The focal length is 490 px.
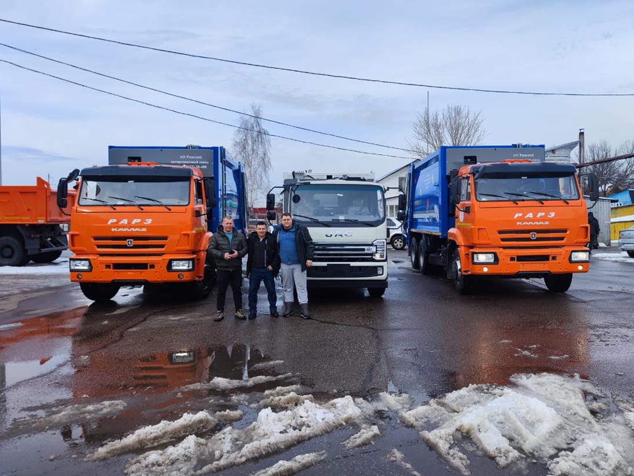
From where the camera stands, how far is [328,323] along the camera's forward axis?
26.1 feet

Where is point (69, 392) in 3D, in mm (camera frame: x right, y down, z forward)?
(-2435, 1517, 4906)

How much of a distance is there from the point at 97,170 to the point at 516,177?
809 centimetres

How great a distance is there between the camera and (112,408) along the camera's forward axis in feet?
14.5

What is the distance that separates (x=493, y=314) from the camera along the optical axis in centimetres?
853

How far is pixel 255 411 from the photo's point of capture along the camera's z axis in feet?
14.2

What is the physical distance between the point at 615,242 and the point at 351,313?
94.7 feet

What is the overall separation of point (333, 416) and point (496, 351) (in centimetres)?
293

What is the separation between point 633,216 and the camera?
102 feet

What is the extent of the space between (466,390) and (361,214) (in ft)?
17.4

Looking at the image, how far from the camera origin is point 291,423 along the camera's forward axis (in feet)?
13.1

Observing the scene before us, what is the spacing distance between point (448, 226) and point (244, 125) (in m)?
31.1

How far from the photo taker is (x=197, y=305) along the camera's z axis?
386 inches

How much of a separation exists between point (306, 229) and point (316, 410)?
14.7 feet

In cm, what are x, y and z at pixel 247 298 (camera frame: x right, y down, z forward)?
(-148, 128, 1055)

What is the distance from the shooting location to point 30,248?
56.8ft

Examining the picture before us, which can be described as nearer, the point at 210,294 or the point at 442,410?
the point at 442,410

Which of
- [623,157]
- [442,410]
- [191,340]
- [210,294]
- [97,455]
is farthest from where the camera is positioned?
[623,157]

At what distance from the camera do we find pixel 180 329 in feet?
25.1

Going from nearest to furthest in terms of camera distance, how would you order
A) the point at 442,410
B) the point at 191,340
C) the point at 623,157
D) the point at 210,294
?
the point at 442,410 → the point at 191,340 → the point at 210,294 → the point at 623,157

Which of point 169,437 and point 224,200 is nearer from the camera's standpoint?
point 169,437

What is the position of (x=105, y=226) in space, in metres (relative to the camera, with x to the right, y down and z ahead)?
(-3.69, -0.21, 8.64)
